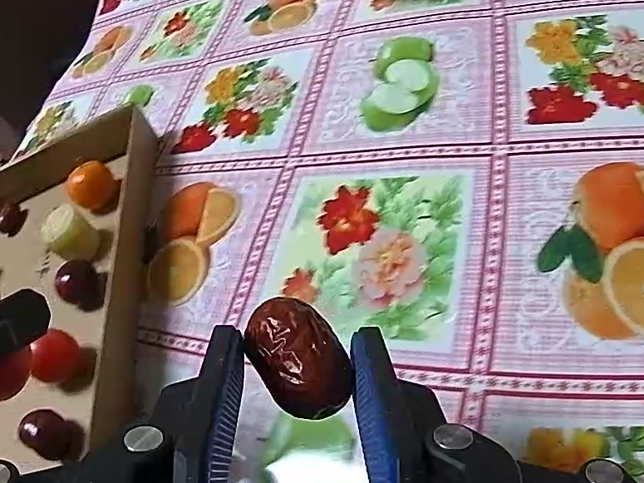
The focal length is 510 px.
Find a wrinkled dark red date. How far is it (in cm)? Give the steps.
Position in the image: (290, 344)
Edge pixels: (262, 379), (335, 335)
Apparent size = sqrt((335 - 262)^2 + (379 - 335)^2) = 85 px
Actual size: about 2.0 cm
Distance = focal length * actual size / apparent size = 510 * 2.0 / 85 = 12.0 cm
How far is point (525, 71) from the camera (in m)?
0.269
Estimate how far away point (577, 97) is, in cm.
24.2
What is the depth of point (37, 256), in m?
0.352
